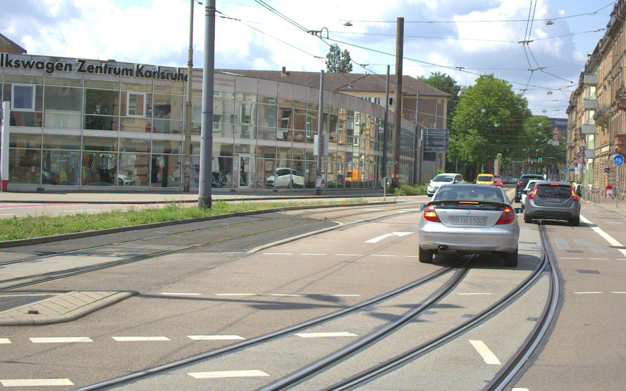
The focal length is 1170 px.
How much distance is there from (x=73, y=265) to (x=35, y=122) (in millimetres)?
48390

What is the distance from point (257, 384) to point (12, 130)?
57.6 metres

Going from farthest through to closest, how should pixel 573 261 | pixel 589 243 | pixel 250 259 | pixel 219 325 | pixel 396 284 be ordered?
pixel 589 243 → pixel 573 261 → pixel 250 259 → pixel 396 284 → pixel 219 325

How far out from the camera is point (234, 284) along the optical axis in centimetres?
1472

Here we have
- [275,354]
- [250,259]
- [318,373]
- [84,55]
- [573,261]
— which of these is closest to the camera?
[318,373]

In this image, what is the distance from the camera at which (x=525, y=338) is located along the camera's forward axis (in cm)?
1100

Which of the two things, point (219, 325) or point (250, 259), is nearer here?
point (219, 325)

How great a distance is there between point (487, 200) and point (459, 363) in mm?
9857

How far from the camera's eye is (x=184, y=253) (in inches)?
740

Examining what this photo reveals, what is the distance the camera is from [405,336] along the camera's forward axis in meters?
10.8

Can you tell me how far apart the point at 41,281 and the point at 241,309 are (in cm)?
335

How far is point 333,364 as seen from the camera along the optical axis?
929 cm

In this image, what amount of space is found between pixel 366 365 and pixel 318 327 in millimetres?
2194

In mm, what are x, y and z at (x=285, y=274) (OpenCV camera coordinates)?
(-381, 1087, 16177)

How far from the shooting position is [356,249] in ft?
69.7

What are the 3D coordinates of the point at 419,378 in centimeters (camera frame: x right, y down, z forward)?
(78, 134, 866)

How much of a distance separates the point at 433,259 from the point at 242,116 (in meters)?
57.3

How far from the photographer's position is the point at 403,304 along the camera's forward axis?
1349 cm

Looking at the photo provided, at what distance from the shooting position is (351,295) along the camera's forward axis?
14.2 m

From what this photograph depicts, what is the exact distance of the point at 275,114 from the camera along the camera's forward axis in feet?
250

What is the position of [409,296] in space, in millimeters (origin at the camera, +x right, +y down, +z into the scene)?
(1173, 1219, 14299)

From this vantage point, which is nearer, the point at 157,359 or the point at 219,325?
the point at 157,359

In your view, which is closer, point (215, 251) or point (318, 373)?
point (318, 373)
